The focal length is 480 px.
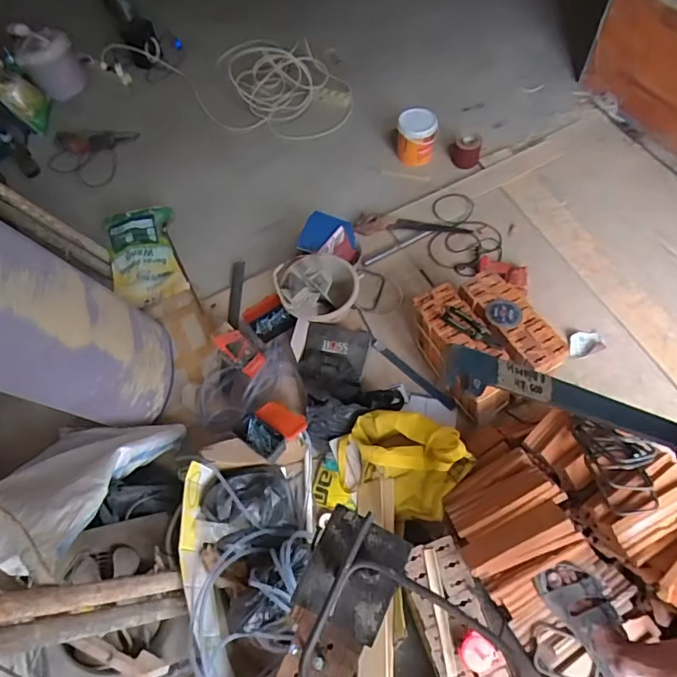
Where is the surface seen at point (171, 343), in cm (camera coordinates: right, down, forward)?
(-56.3, 1.7, 163.1)

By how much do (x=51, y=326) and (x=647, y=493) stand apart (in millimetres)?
1394

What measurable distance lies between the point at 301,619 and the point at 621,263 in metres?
1.692

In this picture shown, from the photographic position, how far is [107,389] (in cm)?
132.3

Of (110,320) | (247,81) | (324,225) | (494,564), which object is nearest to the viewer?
(494,564)

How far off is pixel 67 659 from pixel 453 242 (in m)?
1.609

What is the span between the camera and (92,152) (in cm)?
217.0

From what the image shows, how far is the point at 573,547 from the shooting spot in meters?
1.039

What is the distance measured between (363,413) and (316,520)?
32.2 centimetres

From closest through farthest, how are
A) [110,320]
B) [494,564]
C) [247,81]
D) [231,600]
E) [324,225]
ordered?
[494,564] → [231,600] → [110,320] → [324,225] → [247,81]

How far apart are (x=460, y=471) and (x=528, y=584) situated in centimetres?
28.4

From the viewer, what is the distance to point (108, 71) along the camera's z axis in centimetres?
227.3

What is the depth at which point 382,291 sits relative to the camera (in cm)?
167.9

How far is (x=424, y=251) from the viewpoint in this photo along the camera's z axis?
1751 millimetres

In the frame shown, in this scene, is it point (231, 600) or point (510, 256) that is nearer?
point (231, 600)

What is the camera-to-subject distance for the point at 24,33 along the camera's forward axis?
82.05 inches

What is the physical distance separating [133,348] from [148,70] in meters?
1.636

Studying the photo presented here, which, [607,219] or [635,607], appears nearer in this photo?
[635,607]

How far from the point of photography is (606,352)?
5.019ft

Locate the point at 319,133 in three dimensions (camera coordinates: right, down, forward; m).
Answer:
(-0.082, -0.904, 2.135)

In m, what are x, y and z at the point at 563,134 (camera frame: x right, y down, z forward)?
(0.926, -0.842, 1.995)

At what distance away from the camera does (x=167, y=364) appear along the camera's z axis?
1537 mm

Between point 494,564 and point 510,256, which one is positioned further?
point 510,256
